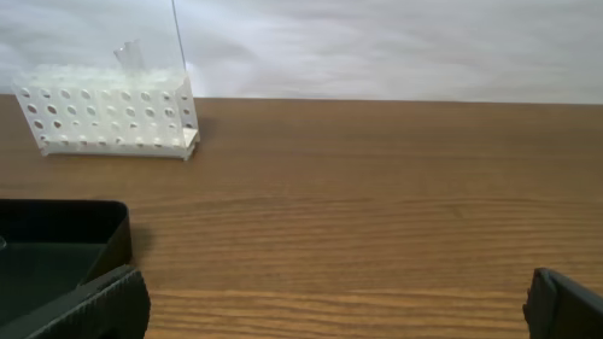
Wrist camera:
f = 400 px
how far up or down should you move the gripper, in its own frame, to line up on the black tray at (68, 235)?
down 13.7 cm
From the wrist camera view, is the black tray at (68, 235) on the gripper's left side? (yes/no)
yes
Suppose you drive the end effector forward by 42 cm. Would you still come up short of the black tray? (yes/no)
no
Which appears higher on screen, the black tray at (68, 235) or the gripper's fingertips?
the black tray at (68, 235)
